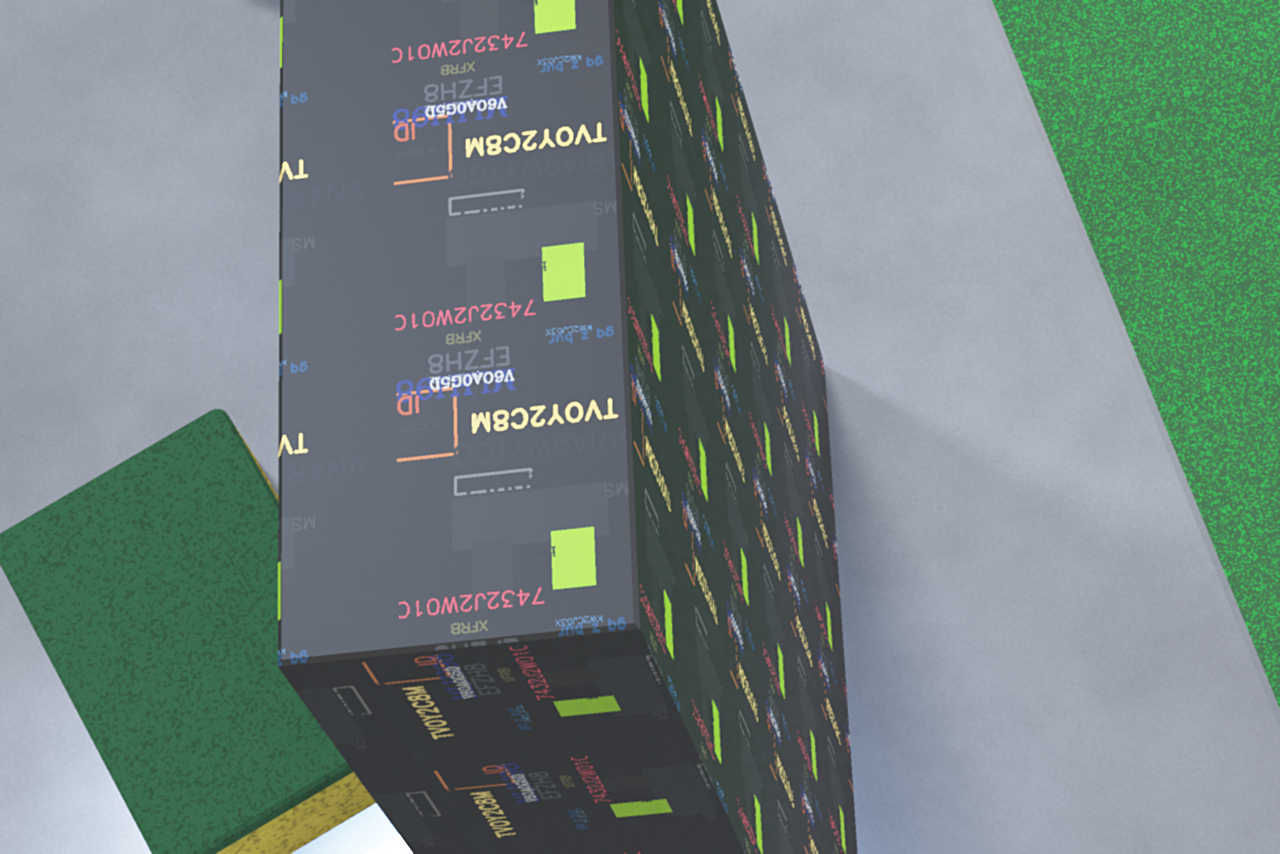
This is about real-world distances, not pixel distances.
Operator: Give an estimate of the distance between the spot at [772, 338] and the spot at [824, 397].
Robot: The distance is about 0.111 m.
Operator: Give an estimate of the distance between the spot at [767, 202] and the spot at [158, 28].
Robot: The distance is about 0.246 m.
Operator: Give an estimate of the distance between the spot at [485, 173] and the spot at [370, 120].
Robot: The distance is about 0.023 m.
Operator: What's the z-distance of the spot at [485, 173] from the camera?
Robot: It's about 0.610 m away.
